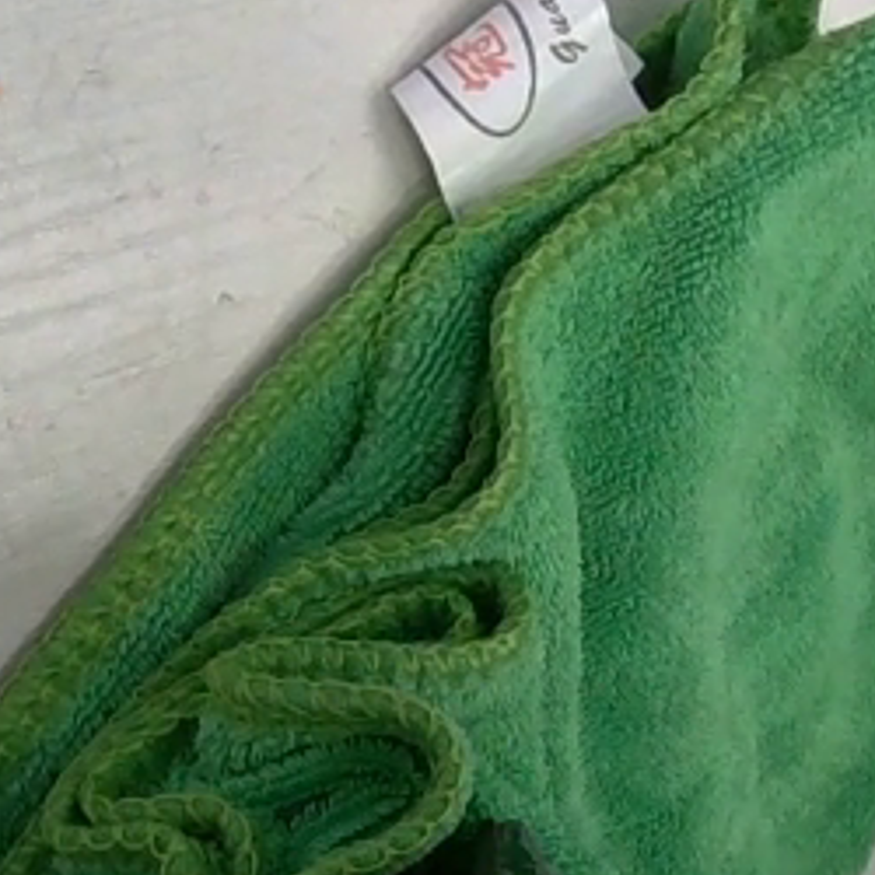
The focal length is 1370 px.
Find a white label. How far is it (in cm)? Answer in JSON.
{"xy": [533, 82], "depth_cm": 14.2}
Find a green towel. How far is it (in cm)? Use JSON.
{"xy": [596, 537], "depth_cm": 16.7}
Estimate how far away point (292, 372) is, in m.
0.14
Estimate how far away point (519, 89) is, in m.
0.14
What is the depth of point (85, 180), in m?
0.12
